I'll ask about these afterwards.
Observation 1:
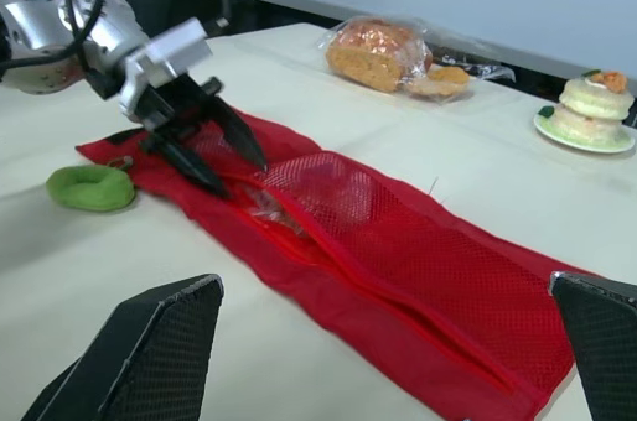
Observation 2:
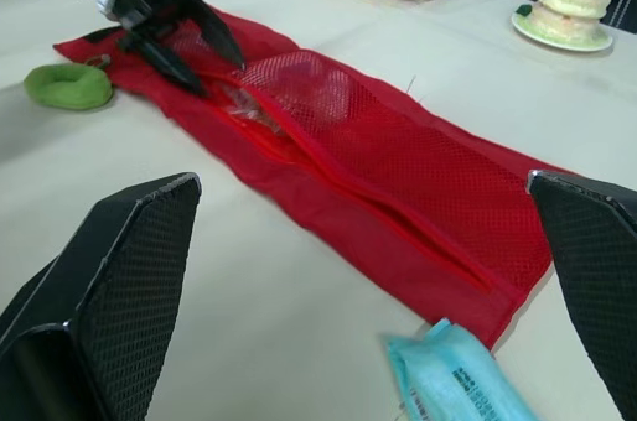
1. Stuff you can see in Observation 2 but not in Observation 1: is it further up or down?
down
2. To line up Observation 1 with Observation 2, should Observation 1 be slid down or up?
up
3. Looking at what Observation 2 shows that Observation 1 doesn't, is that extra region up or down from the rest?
down
